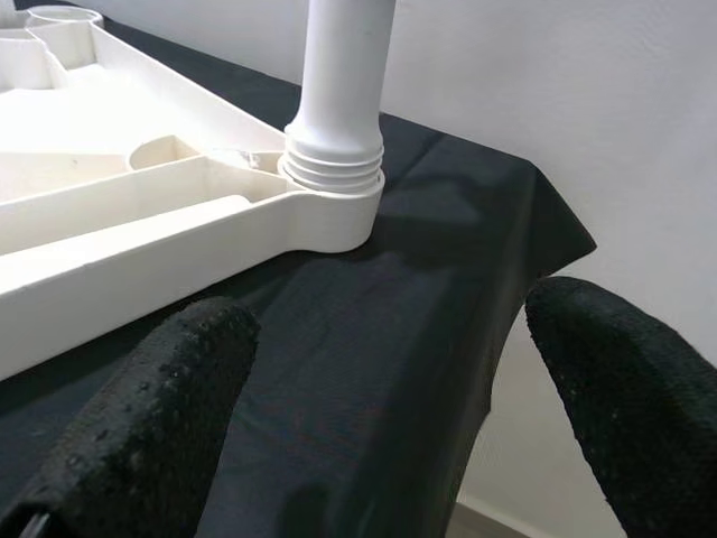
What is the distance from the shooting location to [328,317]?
22.8cm

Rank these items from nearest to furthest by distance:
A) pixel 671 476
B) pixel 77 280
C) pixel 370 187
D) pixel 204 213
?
pixel 671 476, pixel 77 280, pixel 204 213, pixel 370 187

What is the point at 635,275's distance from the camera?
19.05 inches

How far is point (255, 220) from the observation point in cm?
22.9

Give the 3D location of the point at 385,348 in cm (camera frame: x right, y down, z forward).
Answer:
(1.2, 3.7, 21.6)

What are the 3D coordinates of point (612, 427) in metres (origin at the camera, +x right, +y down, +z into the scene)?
(0.041, 0.026, 0.073)

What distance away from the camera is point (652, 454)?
0.215 ft

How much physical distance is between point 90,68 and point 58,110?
8.7cm

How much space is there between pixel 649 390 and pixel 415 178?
326 millimetres

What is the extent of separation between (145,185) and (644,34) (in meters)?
0.41

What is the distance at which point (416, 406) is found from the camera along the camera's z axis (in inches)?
7.76

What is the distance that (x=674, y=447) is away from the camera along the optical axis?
6.2 cm

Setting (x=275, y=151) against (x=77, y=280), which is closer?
(x=77, y=280)

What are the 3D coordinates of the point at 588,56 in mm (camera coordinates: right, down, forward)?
(204, -191, 402)

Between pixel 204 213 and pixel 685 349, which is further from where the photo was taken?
pixel 204 213

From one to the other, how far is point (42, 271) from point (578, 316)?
0.18 metres

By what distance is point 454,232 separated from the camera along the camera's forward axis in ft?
1.02

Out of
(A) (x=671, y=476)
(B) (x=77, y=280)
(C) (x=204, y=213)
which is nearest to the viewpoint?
(A) (x=671, y=476)

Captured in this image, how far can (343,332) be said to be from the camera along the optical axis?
221 millimetres

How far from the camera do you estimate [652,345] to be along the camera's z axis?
70 mm

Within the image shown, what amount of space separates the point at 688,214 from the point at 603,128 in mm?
117

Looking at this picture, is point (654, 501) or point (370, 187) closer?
point (654, 501)

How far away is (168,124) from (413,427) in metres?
0.30
